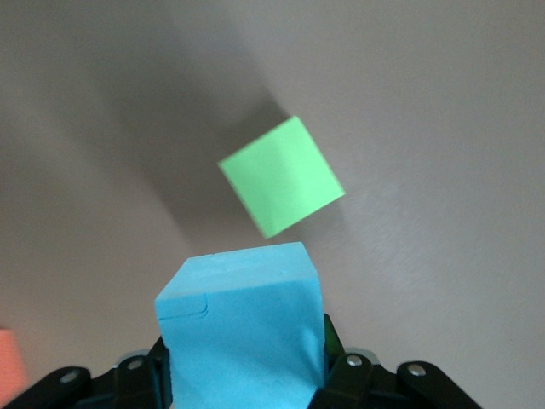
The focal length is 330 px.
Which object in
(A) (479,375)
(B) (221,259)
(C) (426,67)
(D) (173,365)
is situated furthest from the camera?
(A) (479,375)

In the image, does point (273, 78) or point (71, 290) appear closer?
point (273, 78)

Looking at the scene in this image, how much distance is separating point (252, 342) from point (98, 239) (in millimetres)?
232

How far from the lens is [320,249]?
0.284m

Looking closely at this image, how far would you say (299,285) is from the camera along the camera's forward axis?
11.6 centimetres

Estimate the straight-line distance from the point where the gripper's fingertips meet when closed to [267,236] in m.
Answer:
0.069

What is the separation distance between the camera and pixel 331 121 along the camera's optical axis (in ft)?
0.869

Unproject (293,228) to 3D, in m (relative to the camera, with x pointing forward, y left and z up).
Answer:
(0.282, -0.016, -0.020)

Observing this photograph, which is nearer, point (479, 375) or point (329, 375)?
point (329, 375)

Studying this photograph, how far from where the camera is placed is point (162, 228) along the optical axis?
28.8 cm

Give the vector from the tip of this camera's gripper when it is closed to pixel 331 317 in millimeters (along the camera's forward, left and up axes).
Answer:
(130, -62, -40)

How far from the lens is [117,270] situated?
0.972 feet

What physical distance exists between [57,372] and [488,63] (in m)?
0.320

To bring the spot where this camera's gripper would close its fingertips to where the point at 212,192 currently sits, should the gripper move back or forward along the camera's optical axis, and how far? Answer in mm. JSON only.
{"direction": "forward", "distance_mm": 116}

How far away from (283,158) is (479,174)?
0.169m

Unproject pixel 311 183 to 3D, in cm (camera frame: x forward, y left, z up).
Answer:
(21.2, -2.3, 1.4)

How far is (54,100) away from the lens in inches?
10.74

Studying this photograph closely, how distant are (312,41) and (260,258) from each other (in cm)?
18.9

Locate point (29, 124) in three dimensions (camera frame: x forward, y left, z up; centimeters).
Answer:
(27.7, 20.8, 6.9)

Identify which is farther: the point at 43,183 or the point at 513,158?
the point at 43,183

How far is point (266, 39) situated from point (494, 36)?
0.173 metres

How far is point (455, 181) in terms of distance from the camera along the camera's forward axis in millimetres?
267

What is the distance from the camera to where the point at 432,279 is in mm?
283

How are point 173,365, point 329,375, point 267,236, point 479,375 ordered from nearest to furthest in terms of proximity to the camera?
point 329,375, point 173,365, point 267,236, point 479,375

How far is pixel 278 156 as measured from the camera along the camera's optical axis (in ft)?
0.689

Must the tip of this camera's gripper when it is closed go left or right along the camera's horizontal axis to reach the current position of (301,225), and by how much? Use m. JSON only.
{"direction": "right", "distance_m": 0.033}

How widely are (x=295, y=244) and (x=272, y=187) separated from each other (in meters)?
0.057
